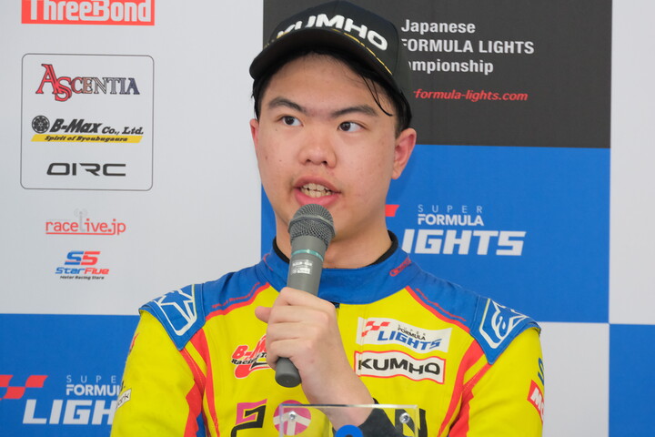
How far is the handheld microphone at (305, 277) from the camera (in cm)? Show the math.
Opposite edges: (313, 204), (296, 386)
Real size across the view: about 20.1 cm
Size in pixels = sqrt((313 - 296)^2 + (386 - 204)^2) = 183 px
Focal length: about 3480 px
Depth = focal length * real size / size in pixels = 3480 * 20.1 / 183 = 382.2 cm
